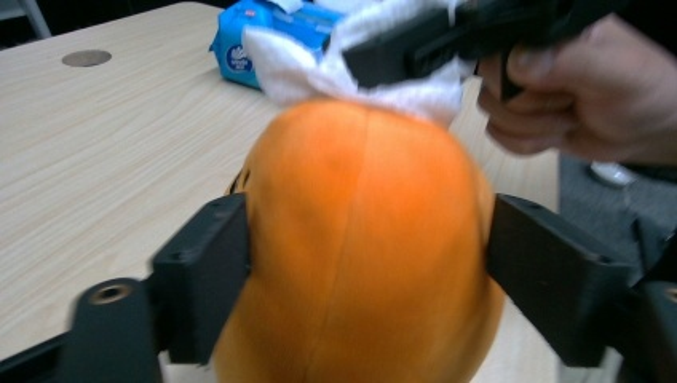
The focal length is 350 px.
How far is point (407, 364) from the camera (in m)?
0.087
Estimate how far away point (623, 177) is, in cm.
131.4
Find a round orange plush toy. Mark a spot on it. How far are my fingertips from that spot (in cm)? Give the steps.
Where the fingertips would meet: at (367, 214), depth: about 11.4 cm
Round orange plush toy: at (369, 304), depth: about 8.3 cm
Forward = object depth - fingertip depth = 8.3 - 11.4 = -3.1 cm
Right of the fingertips: about -0.2 cm
Down from the fingertips: about 1.9 cm
Distance = sqrt(forward^2 + right^2 + down^2) = sqrt((-3.1)^2 + (-0.2)^2 + 1.9^2) = 3.6 cm
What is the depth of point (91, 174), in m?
0.261
